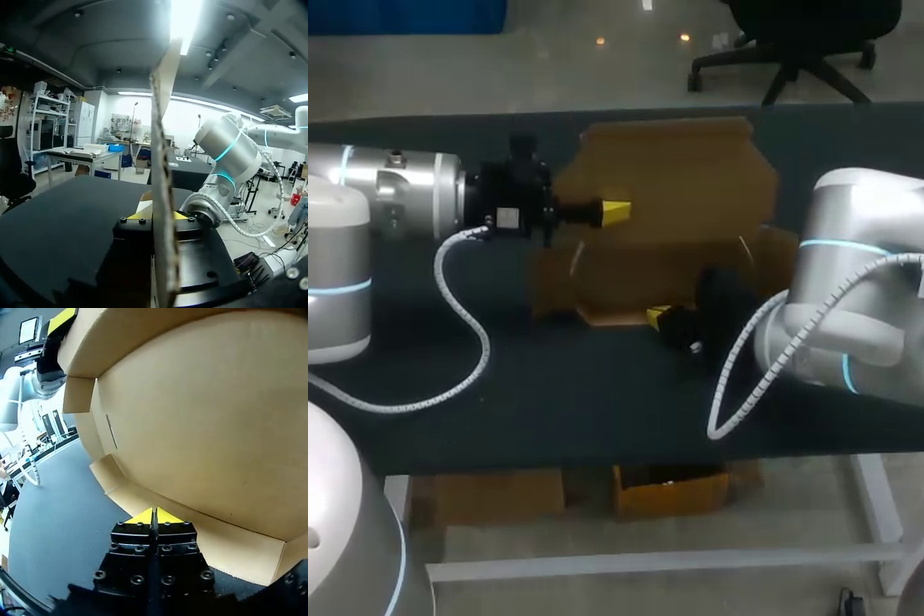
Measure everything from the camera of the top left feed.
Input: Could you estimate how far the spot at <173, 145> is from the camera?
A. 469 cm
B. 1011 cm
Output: A. 469 cm
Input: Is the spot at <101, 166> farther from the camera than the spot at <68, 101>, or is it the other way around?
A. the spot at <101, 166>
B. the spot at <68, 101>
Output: A. the spot at <101, 166>
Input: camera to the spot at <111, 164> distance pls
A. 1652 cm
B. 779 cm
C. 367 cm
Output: C. 367 cm
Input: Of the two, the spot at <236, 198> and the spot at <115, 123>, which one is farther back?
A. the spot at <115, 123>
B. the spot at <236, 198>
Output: A. the spot at <115, 123>
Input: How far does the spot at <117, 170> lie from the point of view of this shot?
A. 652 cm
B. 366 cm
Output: B. 366 cm
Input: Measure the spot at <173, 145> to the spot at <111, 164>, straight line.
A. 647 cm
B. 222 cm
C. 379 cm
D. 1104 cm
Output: B. 222 cm
